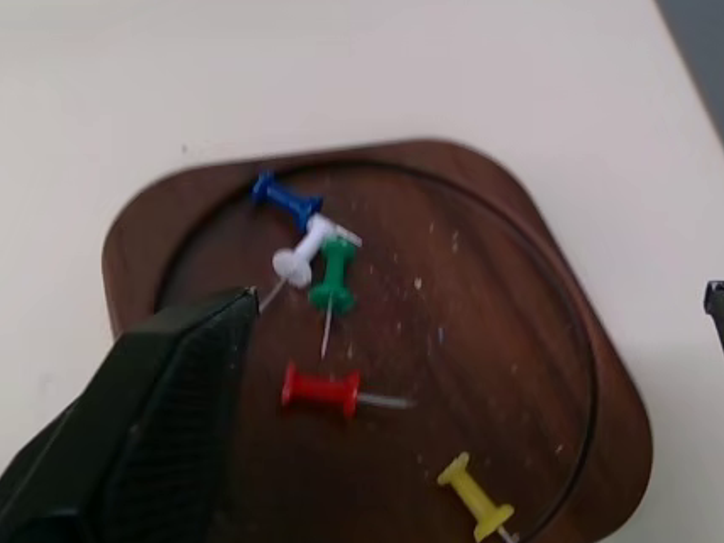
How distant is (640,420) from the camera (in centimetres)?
13.9

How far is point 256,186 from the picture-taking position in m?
0.15

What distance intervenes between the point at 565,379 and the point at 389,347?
4.0cm

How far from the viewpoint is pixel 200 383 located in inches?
3.14

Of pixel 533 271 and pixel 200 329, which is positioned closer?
pixel 200 329

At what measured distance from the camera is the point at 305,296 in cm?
14.1

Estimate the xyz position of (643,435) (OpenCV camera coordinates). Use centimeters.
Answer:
(5.9, 3.5, 13.7)

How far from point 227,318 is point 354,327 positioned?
5.3 cm

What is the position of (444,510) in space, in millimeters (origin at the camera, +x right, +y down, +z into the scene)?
(15, 44, 123)

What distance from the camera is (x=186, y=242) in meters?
0.14

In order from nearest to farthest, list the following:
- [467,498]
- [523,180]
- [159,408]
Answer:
[159,408]
[467,498]
[523,180]

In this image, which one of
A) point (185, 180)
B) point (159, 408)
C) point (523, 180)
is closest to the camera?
point (159, 408)

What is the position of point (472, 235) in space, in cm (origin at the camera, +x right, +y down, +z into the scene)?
(2.7, -0.8, 15.8)

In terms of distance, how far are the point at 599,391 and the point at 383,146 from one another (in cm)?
7.7

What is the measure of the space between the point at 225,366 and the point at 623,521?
87 mm

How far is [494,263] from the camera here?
6.14 inches

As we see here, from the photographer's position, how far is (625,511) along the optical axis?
0.421 feet

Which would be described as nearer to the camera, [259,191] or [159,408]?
[159,408]

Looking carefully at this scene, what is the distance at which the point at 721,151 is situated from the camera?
0.21m

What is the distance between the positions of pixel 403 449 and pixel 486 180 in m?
0.07

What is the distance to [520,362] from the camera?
144mm

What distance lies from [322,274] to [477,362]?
38 mm

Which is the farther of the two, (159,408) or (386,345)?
(386,345)
